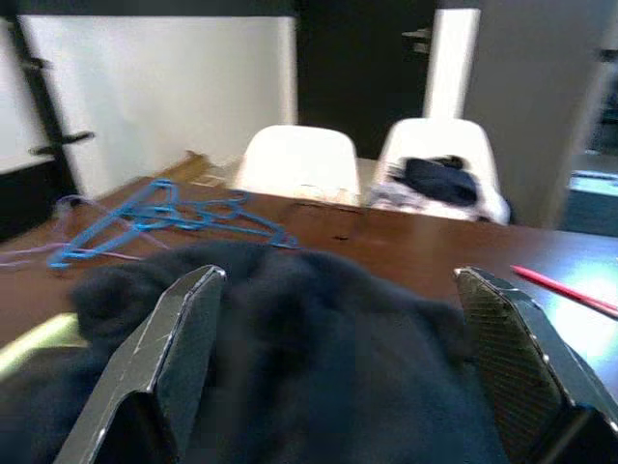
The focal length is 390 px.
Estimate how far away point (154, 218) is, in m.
0.72
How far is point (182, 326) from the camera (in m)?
0.08
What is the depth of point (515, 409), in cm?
7.9
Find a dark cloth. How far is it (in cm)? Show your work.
Location: (436, 181)
Edge pixels: (404, 171), (476, 193)
Size in the image = sqrt((476 - 404)**2 + (193 - 171)**2) = 75 px
Actual size ~ 18.3 cm
Depth = focal length * actual size / size in the image = 390 * 18.3 / 75 = 95.2 cm
